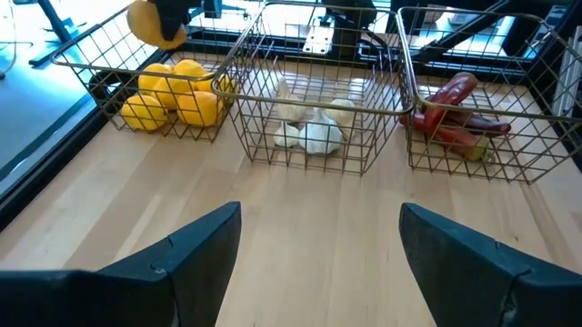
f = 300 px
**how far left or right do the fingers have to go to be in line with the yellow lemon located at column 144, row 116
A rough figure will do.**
Left: 23cm

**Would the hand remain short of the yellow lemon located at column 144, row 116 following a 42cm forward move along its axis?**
No

